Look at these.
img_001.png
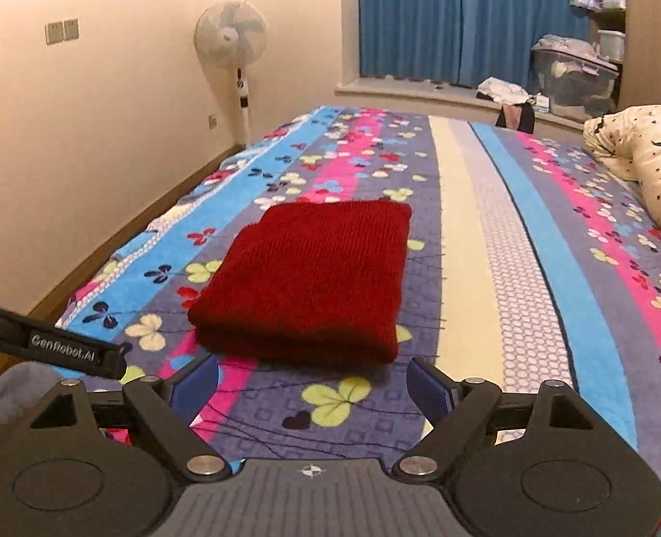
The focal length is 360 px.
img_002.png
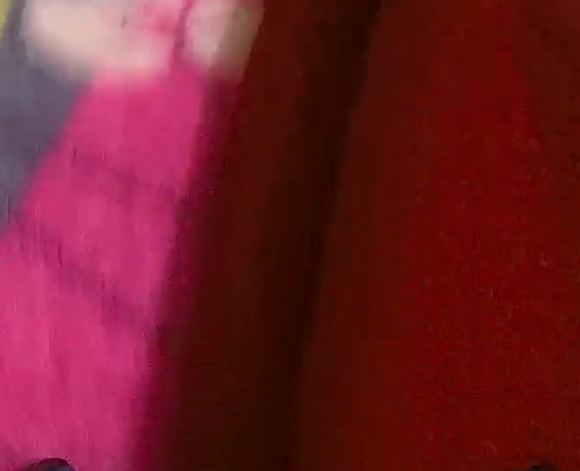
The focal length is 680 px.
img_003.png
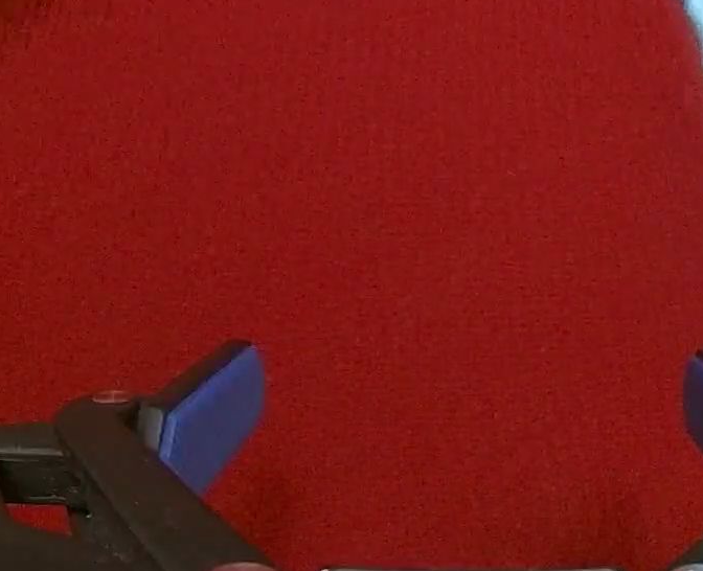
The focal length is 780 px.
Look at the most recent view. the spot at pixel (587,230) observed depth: 0.245 meters
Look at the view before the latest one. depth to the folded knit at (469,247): 0.154 meters
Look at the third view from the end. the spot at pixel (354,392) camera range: 0.406 meters
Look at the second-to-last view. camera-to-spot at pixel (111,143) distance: 0.167 meters
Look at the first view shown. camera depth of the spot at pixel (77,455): 0.048 meters
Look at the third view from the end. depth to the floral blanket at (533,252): 0.665 meters
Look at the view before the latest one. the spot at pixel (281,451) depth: 0.160 meters
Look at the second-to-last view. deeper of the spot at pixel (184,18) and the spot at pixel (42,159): the spot at pixel (184,18)
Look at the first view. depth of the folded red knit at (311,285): 0.442 meters
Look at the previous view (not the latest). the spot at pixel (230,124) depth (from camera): 0.195 meters
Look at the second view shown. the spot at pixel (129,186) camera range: 0.167 meters
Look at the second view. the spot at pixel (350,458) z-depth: 0.140 meters
